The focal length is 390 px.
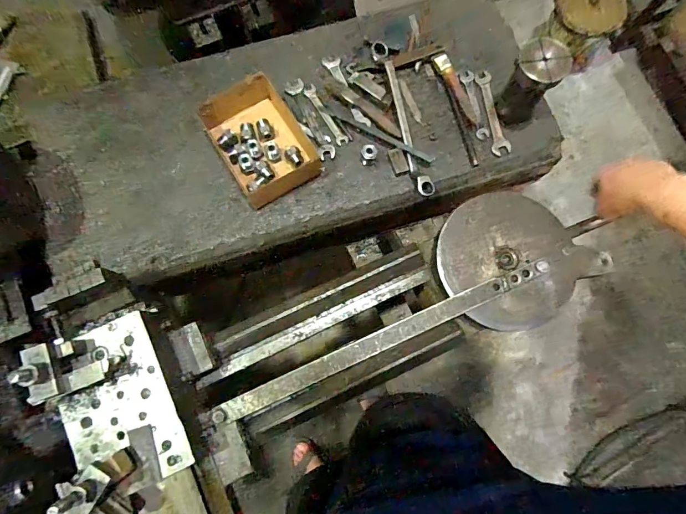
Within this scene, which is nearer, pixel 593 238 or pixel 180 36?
pixel 180 36

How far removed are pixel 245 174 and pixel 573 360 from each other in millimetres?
1303

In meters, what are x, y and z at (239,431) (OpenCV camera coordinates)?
(-0.125, 0.210, 0.467)

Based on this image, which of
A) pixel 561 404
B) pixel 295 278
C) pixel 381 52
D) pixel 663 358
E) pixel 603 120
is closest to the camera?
pixel 295 278

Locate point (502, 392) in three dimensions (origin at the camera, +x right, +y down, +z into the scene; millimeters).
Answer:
(555, 471, 1346)

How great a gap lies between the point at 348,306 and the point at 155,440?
0.890ft

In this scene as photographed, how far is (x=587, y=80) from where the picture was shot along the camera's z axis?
5.302 ft

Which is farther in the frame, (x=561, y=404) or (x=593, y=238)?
(x=593, y=238)

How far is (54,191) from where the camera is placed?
583 mm

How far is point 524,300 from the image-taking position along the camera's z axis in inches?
19.88

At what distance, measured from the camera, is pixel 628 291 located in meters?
1.493

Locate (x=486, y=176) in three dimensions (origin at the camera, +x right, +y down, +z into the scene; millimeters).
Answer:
(219, -122, 593)

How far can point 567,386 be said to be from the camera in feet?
4.334

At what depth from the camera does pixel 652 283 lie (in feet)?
4.671

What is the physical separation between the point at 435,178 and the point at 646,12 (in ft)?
5.090

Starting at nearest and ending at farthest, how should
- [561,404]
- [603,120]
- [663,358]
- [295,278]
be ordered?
[295,278] → [561,404] → [663,358] → [603,120]

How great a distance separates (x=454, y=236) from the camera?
52.6 centimetres

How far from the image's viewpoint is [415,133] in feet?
1.953

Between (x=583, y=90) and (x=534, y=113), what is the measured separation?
1359 mm

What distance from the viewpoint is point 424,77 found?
621 mm

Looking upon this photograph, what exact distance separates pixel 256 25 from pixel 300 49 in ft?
0.465

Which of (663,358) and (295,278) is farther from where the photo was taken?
(663,358)

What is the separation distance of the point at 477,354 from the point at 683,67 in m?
1.295
